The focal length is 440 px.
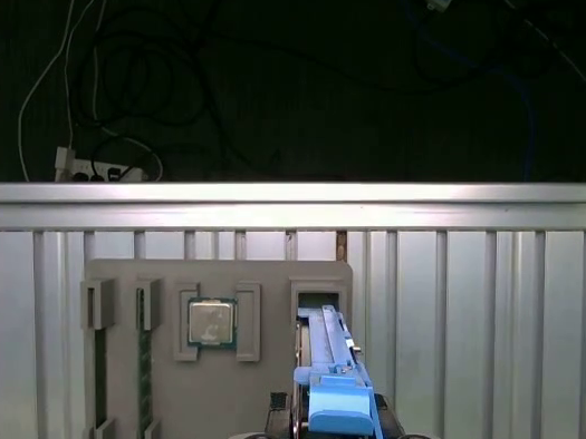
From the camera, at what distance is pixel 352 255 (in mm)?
348

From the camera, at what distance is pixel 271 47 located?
1188mm

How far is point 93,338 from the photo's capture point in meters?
0.327

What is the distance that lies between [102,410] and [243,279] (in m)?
0.148

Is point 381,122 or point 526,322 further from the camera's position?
point 381,122

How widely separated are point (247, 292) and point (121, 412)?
0.452ft

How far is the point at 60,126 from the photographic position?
1205 mm

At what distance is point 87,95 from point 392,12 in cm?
83.9

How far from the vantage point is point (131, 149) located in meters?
1.195

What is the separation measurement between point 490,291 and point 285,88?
0.950 m

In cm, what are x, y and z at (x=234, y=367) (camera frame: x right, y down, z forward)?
(-4.4, 11.4, 33.6)

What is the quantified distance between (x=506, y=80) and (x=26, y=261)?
120.8 cm

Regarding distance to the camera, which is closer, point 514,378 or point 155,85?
point 514,378

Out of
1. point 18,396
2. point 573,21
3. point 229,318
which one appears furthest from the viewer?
point 573,21

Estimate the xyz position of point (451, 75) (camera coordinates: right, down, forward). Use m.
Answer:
(0.424, -0.386, 1.180)

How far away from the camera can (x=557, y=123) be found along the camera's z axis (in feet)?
3.857

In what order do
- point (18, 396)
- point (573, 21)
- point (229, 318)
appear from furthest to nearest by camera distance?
point (573, 21) > point (18, 396) > point (229, 318)

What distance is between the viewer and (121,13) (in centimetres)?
120.3

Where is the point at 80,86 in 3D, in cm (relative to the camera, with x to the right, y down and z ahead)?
(-56.4, -35.5, 120.5)

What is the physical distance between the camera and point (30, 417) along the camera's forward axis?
350 millimetres

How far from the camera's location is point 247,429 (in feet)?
1.099

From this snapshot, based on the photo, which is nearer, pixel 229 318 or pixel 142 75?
pixel 229 318

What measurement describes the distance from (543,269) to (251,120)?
946 millimetres
